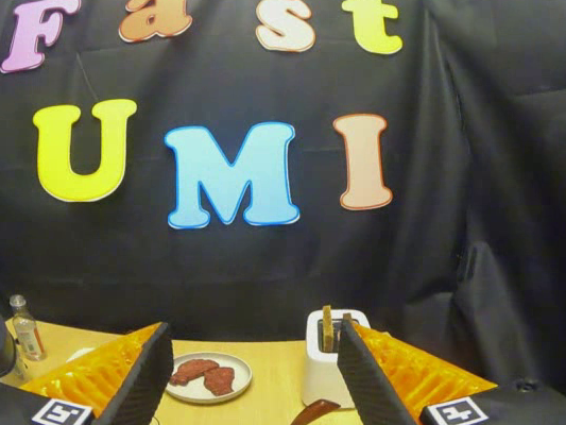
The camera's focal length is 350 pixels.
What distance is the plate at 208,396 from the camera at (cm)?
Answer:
59.1
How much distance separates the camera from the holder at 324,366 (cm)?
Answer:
53.0
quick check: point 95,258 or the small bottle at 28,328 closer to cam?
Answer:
small bottle at 28,328
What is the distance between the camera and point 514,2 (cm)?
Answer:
67.0
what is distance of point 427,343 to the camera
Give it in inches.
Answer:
37.4
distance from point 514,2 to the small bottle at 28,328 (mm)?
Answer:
1676
